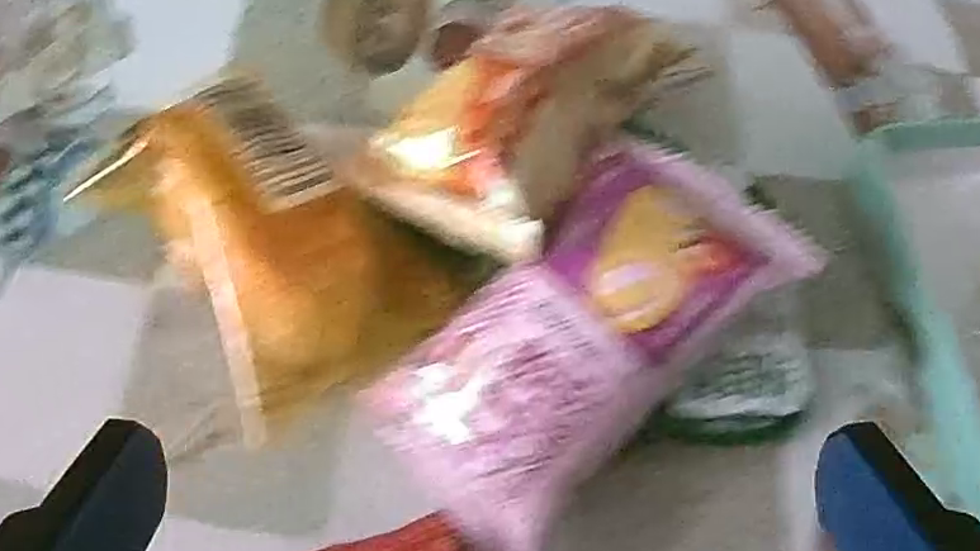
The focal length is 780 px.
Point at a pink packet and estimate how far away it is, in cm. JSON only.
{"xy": [528, 390], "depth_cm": 17.1}
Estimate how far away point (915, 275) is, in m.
0.21
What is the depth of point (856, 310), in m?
0.23
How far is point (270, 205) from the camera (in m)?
0.18
